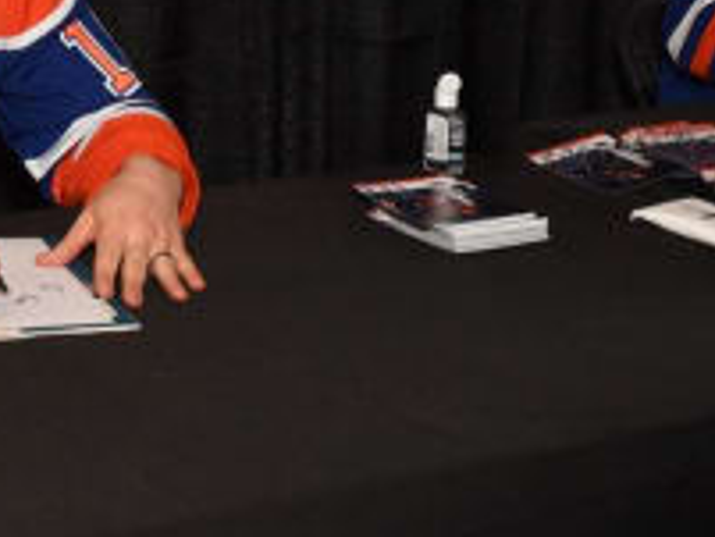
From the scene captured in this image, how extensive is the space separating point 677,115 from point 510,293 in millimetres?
747

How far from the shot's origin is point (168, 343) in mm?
1767

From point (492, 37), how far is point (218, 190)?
5.61 feet

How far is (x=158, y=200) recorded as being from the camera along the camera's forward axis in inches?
78.2

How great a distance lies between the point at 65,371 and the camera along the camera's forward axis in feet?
5.56

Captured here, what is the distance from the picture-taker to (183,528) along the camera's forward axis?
55.7 inches

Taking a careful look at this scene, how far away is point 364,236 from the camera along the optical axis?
6.78 ft

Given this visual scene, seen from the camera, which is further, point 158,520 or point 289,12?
point 289,12

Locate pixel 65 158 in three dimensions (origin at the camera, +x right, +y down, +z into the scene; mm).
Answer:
(-358, -137, 2408)

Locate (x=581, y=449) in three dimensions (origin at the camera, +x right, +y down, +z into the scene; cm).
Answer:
(18, 15, 155)

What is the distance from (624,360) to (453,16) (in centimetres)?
212

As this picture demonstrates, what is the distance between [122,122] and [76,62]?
0.13 meters

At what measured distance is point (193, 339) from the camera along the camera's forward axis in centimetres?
178

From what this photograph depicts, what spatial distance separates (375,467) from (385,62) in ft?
7.37

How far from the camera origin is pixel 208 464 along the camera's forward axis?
1.51 meters

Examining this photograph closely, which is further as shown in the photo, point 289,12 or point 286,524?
point 289,12

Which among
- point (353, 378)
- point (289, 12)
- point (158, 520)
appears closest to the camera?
point (158, 520)

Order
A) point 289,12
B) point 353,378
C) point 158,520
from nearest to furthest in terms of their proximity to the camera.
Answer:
point 158,520, point 353,378, point 289,12

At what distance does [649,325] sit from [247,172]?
1.88m

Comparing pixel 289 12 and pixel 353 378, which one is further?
pixel 289 12

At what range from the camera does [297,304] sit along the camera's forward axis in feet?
6.12

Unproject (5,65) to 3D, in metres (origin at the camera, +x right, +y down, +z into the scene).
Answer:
(-0.44, -0.25, 2.43)

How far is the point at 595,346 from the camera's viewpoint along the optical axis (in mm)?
1764
